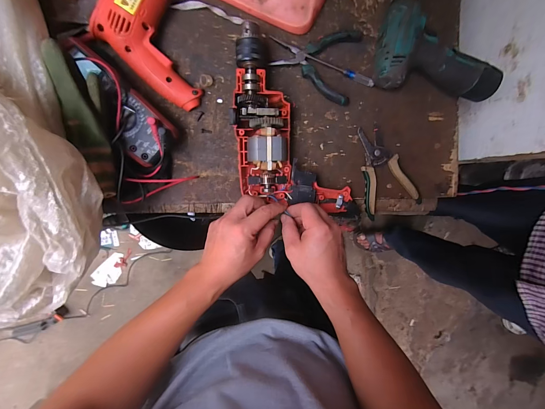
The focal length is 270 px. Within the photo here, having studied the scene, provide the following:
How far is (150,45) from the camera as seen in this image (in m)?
0.397

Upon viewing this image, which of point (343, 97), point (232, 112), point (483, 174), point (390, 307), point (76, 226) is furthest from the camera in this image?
point (390, 307)

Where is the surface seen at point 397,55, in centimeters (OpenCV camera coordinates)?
(18.9, -22.6, 40.6)

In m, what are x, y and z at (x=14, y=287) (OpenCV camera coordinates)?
(-0.301, 0.097, 0.314)

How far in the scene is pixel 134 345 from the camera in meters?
0.306

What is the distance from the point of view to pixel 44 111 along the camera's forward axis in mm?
318

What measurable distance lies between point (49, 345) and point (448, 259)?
171.3 centimetres

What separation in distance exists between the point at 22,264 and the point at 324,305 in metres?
0.362

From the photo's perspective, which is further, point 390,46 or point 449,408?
point 449,408

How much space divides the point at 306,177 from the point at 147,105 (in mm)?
258

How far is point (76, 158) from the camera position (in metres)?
0.312

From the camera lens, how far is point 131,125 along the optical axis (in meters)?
0.388

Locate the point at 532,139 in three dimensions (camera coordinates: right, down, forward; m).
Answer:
(0.400, -0.099, 0.412)

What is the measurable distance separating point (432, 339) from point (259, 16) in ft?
5.331

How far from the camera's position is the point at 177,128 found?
432mm

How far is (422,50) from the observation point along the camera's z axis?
414 millimetres

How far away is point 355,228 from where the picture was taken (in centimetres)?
135.0

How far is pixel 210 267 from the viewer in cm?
35.3

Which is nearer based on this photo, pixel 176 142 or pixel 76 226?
pixel 76 226

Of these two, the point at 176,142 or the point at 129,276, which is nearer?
the point at 176,142

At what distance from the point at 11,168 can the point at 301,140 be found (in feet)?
1.207

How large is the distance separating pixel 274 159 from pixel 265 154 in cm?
1.5

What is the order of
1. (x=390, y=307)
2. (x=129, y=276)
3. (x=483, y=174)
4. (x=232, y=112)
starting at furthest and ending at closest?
(x=390, y=307) > (x=129, y=276) > (x=483, y=174) > (x=232, y=112)
